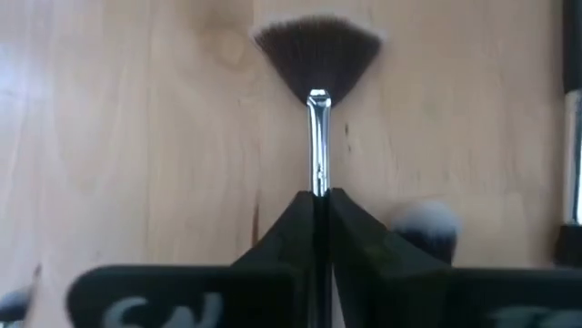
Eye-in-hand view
Q1. how much distance between gripper fingers and the fan brush at (317,55)
A rough figure will do.
A1. 6 centimeters

